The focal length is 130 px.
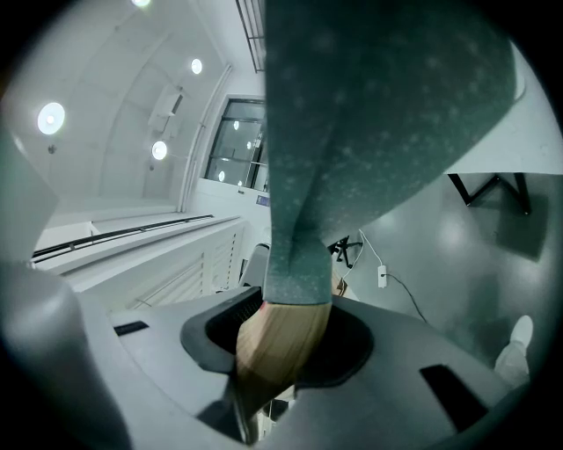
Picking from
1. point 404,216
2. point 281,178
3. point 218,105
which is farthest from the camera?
point 218,105

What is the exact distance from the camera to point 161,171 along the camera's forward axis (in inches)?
128.83

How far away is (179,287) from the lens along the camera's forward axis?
1915mm

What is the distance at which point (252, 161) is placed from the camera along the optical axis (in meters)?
4.50

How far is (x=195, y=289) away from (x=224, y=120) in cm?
597.9

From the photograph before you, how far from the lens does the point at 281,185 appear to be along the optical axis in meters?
0.10

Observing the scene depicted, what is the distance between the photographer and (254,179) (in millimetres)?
4644

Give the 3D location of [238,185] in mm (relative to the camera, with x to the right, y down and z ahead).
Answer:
(-1453, -1321, 4417)

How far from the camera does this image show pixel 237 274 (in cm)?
479.3

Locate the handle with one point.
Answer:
[276, 342]

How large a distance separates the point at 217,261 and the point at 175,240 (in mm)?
2128

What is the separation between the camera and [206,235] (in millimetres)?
2121

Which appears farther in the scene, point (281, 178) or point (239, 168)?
point (239, 168)

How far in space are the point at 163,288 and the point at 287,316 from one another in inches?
96.15

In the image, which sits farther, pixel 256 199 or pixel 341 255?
pixel 256 199

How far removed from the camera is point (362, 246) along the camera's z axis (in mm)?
1687

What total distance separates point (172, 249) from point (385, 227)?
2.57 meters

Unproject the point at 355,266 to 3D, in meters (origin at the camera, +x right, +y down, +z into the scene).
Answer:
(1.082, 0.619, 1.716)
